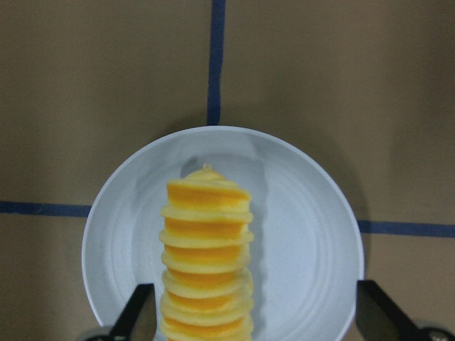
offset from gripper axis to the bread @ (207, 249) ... 2.6 centimeters left, 0.2 centimeters up
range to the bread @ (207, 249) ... 21.1 centimeters
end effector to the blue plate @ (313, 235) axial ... 8.9 centimeters
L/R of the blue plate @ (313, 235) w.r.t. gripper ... right
